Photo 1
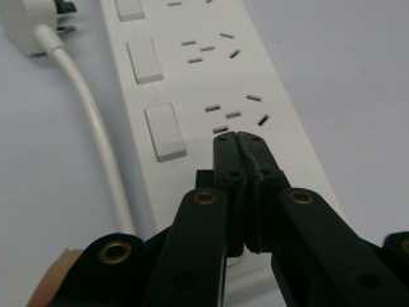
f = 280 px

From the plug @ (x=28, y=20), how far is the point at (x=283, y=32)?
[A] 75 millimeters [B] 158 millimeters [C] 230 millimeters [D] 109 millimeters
[B]
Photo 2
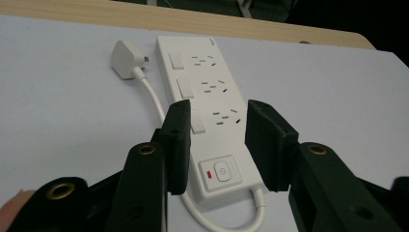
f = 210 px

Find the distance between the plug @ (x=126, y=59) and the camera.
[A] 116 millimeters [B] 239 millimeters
[B]
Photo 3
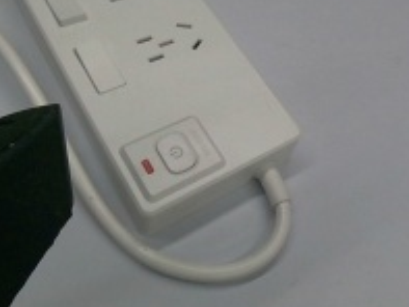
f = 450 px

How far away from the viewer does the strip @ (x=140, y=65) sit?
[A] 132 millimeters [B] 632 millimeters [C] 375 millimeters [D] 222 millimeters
[D]
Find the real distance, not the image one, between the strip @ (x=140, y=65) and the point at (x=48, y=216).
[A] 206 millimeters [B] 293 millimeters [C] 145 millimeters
[C]
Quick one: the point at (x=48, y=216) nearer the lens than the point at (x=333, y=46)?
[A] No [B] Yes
[B]
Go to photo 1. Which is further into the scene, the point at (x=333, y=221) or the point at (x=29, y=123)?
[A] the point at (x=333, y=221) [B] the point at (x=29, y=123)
[B]
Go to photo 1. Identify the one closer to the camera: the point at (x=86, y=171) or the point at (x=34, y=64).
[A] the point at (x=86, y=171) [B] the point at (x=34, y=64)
[A]
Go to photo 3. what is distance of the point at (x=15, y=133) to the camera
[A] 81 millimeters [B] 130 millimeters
[A]
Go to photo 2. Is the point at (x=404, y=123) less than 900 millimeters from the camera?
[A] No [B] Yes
[B]
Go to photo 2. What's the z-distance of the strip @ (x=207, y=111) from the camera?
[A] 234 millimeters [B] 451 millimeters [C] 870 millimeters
[A]
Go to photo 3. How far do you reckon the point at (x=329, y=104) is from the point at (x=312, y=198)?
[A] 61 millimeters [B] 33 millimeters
[A]
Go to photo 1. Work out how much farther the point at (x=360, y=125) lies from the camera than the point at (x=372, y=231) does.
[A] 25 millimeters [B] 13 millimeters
[A]
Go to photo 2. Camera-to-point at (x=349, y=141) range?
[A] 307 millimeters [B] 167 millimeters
[A]
